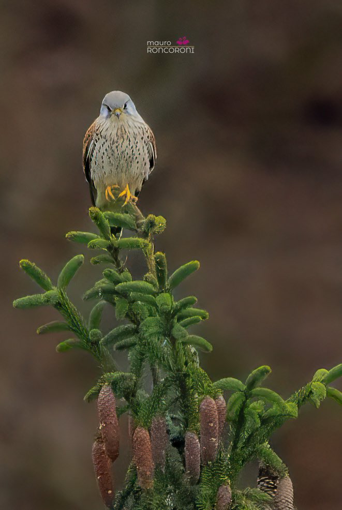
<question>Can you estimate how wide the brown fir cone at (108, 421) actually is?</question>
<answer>I'd put it at 0.03 meters.</answer>
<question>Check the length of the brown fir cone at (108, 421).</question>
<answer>I'd put the brown fir cone at (108, 421) at 0.12 meters.</answer>
